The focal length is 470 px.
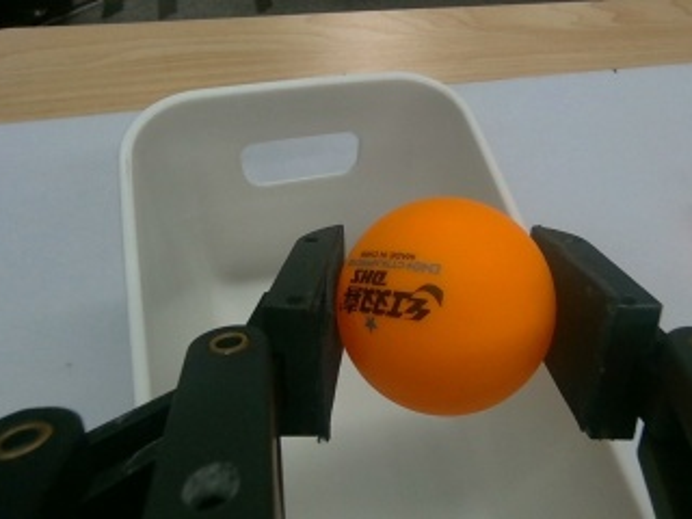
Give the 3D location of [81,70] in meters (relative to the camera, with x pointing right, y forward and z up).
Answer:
(-0.157, 0.294, 0.113)

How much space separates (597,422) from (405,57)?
300mm

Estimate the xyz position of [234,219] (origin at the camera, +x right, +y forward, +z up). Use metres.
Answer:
(-0.041, 0.181, 0.015)

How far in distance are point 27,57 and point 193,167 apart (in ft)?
0.723

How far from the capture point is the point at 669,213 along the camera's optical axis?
9.64 inches

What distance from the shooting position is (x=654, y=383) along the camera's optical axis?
70mm

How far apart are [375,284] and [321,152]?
18.5cm

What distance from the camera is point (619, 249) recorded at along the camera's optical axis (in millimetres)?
233

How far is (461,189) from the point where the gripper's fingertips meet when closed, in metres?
0.048

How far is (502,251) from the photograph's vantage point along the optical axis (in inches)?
3.24

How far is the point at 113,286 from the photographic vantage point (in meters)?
0.211

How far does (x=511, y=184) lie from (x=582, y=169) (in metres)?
0.046

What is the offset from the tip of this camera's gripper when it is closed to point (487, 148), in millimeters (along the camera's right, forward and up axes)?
(21, 22, 34)

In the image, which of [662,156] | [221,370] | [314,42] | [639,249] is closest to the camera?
[221,370]

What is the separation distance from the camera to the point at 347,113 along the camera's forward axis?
0.152 m

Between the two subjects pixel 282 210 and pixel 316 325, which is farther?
pixel 282 210

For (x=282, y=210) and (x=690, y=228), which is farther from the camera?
(x=690, y=228)

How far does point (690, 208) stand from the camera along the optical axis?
247 mm

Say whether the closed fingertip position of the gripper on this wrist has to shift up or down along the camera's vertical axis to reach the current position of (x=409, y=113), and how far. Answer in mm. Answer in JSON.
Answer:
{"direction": "up", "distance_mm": 50}

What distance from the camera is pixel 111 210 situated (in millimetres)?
229

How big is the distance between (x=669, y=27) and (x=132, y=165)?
43.3 cm

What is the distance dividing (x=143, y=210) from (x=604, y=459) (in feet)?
0.415

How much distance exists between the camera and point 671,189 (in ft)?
0.830

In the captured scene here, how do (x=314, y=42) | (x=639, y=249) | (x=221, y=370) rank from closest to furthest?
1. (x=221, y=370)
2. (x=639, y=249)
3. (x=314, y=42)

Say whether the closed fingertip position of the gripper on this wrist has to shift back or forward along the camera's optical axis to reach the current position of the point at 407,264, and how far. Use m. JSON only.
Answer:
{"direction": "back", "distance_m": 0.029}

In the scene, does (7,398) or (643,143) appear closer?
(7,398)

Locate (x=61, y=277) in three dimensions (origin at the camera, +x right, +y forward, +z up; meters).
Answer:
(-0.121, 0.212, -0.008)
